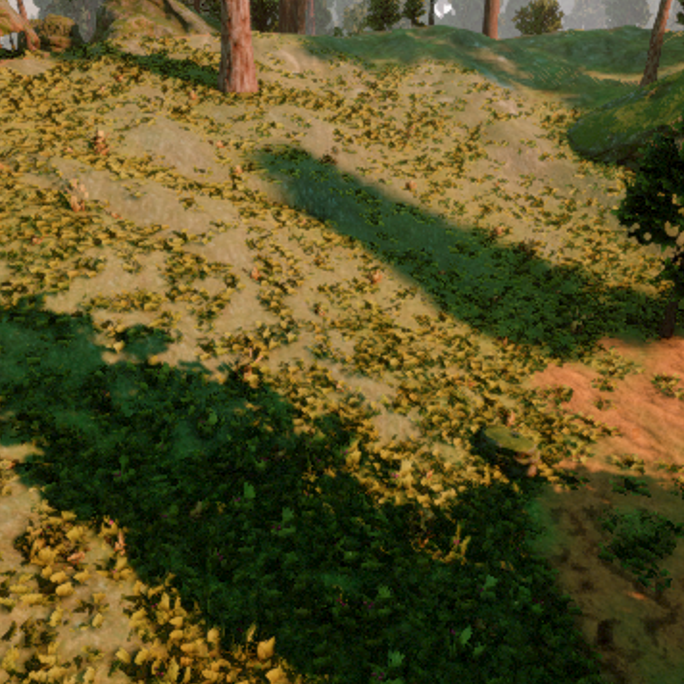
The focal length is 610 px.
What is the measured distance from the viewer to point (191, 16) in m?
38.6

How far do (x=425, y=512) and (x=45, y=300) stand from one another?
977 centimetres

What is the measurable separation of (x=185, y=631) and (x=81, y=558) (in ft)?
7.15

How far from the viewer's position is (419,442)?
1489cm

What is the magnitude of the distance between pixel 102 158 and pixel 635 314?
1894 cm

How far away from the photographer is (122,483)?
36.9 ft

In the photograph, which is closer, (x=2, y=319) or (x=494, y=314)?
(x=2, y=319)

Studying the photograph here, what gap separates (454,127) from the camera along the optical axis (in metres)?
31.2

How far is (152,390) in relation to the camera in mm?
13340

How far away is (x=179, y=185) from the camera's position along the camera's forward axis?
1976 centimetres

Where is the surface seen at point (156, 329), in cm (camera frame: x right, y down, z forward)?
(-443, -25, 1446)

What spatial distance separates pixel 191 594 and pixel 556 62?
131ft

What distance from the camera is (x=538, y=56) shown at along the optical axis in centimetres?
4024

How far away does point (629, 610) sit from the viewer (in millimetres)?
11481

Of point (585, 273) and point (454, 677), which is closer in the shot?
point (454, 677)

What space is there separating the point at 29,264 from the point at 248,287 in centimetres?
558

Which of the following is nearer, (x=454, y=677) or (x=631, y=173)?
(x=454, y=677)

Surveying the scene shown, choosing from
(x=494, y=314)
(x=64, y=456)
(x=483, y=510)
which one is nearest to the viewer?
(x=64, y=456)

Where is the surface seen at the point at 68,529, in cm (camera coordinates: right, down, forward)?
(-465, 319, 1000)

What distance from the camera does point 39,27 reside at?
40883 mm

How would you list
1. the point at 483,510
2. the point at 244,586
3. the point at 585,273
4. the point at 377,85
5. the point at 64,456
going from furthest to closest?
the point at 377,85, the point at 585,273, the point at 483,510, the point at 64,456, the point at 244,586

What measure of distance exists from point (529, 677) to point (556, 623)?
1.66 m

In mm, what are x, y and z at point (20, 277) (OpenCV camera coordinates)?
(-7662, -1477, 14432)
